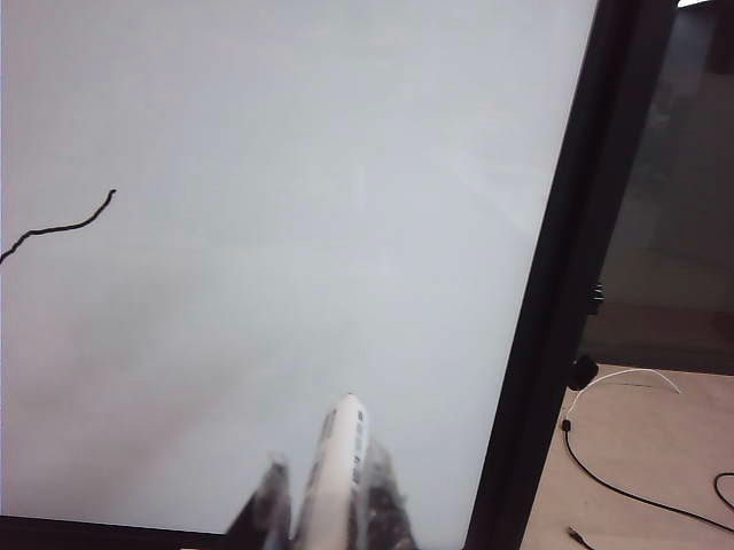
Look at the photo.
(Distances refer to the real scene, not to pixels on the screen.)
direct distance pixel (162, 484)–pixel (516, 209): 300mm.
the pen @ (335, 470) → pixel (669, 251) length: 2177mm.
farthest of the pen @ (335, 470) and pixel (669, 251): Pixel (669, 251).
